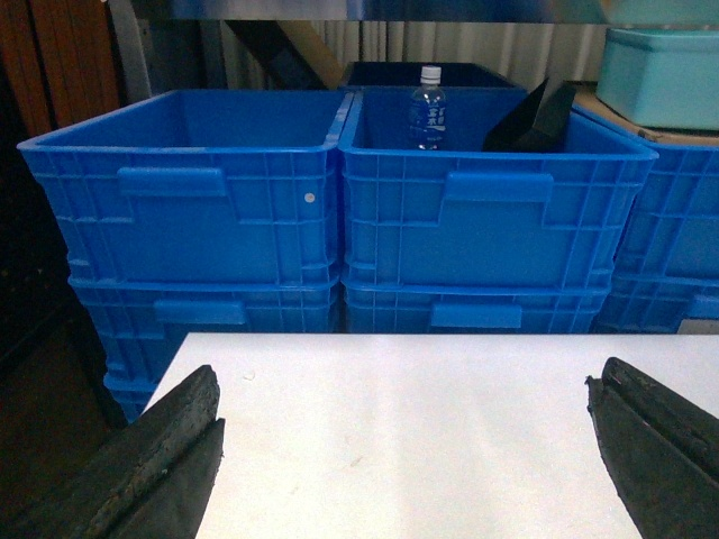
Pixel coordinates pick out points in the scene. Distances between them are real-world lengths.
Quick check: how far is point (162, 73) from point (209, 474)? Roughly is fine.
approx. 0.84 m
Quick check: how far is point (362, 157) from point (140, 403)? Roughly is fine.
approx. 0.45 m
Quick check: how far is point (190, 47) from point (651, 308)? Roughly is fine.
approx. 0.99 m
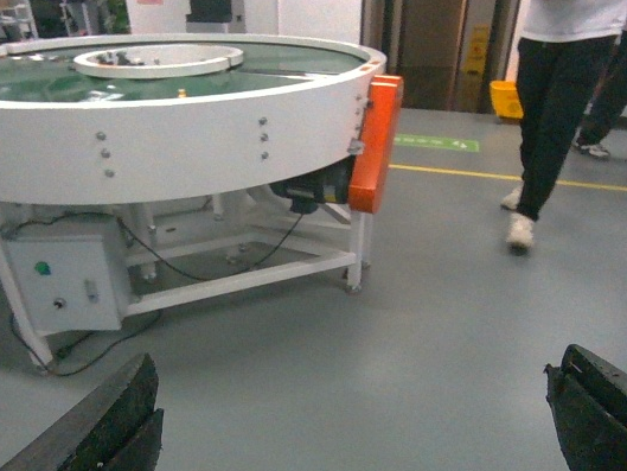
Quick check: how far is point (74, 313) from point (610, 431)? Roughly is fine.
approx. 1.50 m
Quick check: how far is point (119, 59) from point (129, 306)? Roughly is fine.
approx. 1.02 m
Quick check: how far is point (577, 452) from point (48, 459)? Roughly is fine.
approx. 0.09 m
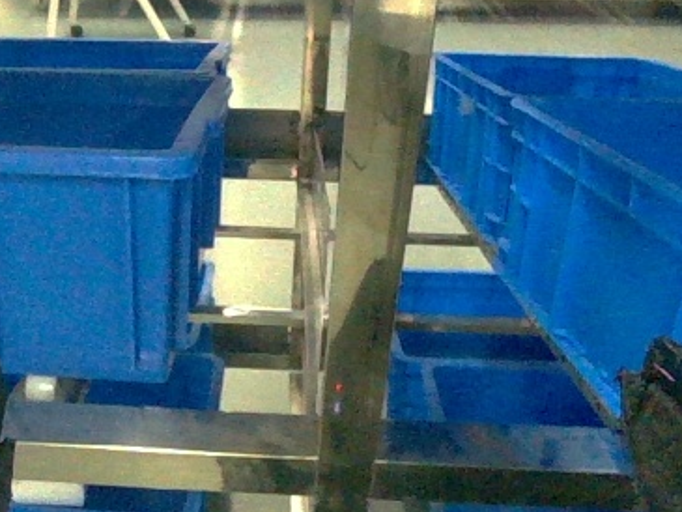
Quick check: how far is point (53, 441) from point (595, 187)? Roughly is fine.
approx. 0.41 m
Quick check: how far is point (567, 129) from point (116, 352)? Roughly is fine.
approx. 0.37 m
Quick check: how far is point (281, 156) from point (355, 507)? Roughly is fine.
approx. 0.74 m
